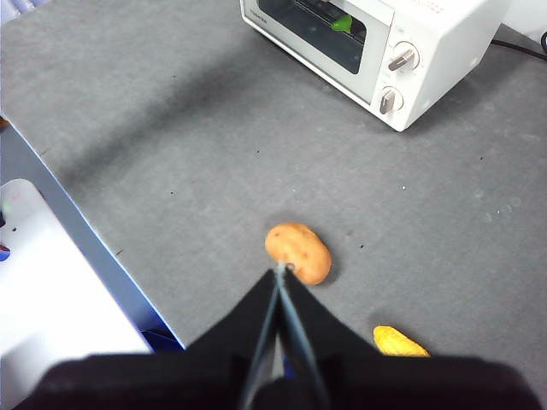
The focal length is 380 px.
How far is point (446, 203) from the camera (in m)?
0.55
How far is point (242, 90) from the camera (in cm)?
65.3
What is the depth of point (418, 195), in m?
0.56
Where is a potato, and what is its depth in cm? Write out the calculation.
Position in the image: (291, 243)
Edge pixels: (272, 228), (329, 272)
Size in the image = sqrt((329 - 272)^2 + (272 - 228)^2) = 72 px
Physical size ≈ 8.9 cm
Distance from the camera = focal length * physical size / size in the image = 380 * 8.9 / 72 = 47.0 cm
